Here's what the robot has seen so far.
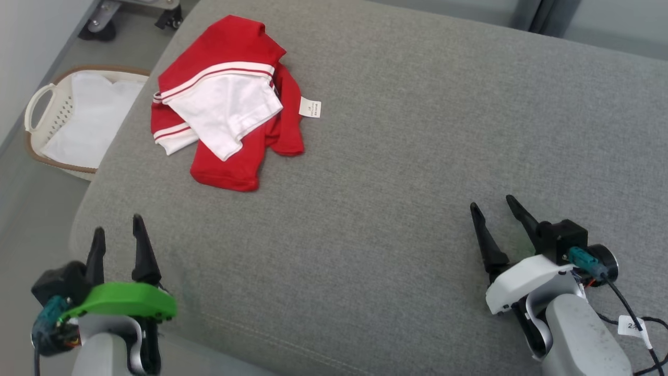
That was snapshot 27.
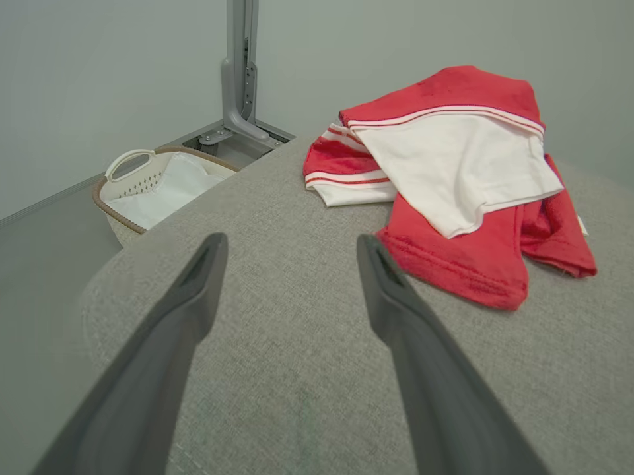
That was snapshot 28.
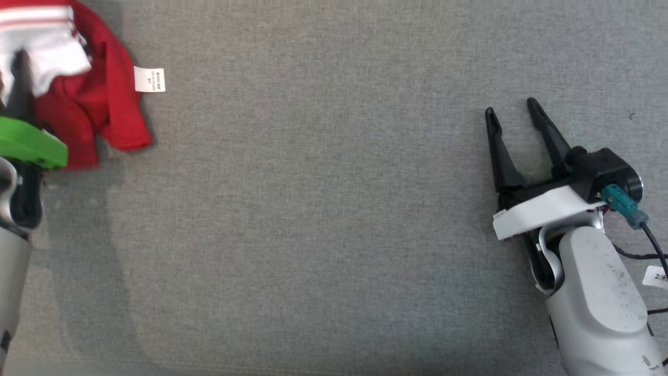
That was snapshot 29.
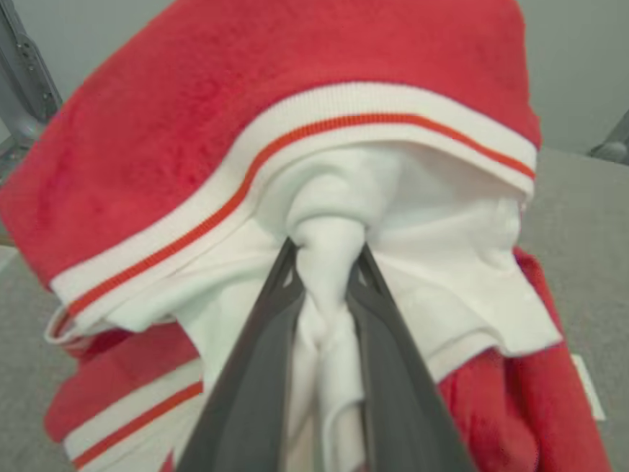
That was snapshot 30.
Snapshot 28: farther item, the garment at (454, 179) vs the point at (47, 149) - The point at (47, 149).
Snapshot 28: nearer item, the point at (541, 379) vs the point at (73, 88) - The point at (541, 379).
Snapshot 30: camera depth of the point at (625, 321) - 17 cm.
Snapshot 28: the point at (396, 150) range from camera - 26 cm.
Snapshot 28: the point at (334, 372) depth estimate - 17 cm.
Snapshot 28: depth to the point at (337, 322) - 19 cm.
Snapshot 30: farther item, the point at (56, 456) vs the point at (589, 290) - The point at (589, 290).
